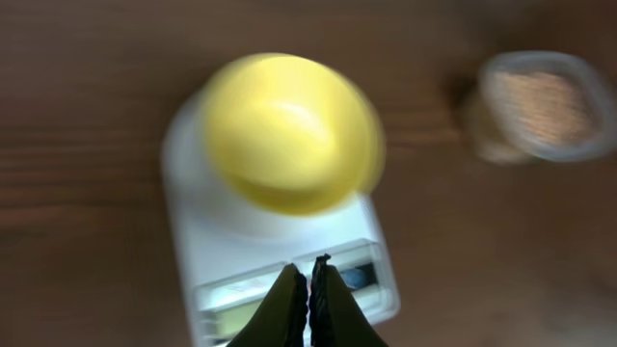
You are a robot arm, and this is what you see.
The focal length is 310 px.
the spot at pixel (402, 46) z-depth: 0.392 metres
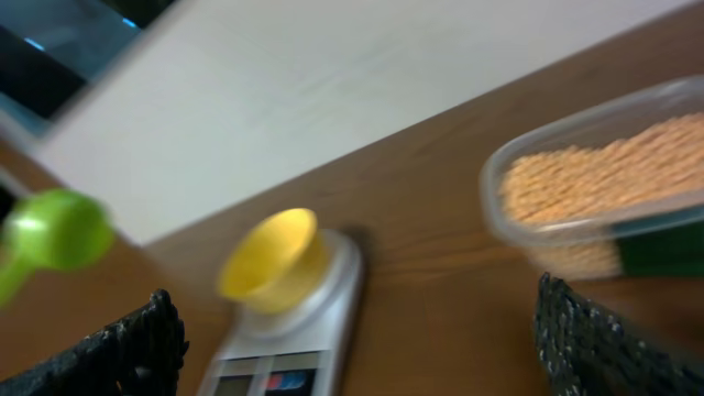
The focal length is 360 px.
the spot at pixel (363, 266) z-depth: 0.399 metres
